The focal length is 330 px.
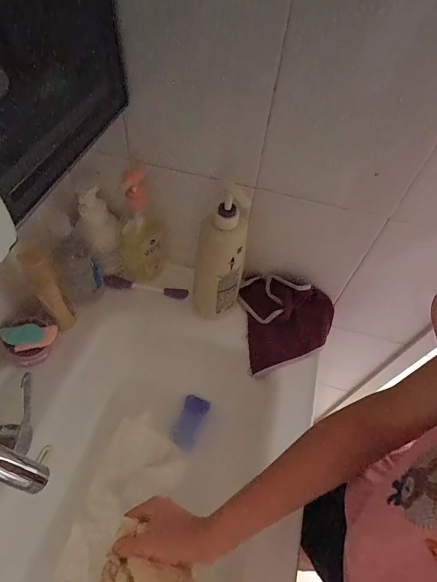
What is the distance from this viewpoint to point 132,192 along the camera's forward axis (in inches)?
19.92

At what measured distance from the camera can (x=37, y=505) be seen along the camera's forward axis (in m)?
0.495

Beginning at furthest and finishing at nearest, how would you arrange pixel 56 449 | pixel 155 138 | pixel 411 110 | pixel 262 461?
pixel 262 461 > pixel 56 449 > pixel 155 138 > pixel 411 110

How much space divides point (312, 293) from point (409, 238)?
17.9cm

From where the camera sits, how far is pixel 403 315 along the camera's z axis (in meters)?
0.641

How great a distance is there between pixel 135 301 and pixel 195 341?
131 mm

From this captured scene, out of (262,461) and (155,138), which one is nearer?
(155,138)

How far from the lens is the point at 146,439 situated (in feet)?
1.925

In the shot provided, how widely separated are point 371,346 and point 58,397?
643mm

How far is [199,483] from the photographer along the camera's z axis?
22.58 inches

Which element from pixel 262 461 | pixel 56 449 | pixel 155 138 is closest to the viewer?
pixel 155 138

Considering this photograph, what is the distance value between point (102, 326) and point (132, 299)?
2.75 inches

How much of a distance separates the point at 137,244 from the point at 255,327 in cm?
25.8

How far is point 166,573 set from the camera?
34.1cm

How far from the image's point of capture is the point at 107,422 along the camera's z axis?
0.576 m

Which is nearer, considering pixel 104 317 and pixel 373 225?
pixel 373 225

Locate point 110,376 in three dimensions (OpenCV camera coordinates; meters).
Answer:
(-0.192, 0.153, 0.593)

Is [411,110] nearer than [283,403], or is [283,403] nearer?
[411,110]

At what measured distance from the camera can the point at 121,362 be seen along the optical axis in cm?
60.1

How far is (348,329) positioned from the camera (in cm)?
72.2

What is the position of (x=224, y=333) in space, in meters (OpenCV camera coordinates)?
(0.011, 0.078, 0.615)

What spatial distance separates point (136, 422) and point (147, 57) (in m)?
0.547

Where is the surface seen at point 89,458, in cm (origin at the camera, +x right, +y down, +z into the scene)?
(-21.1, 27.5, 54.7)
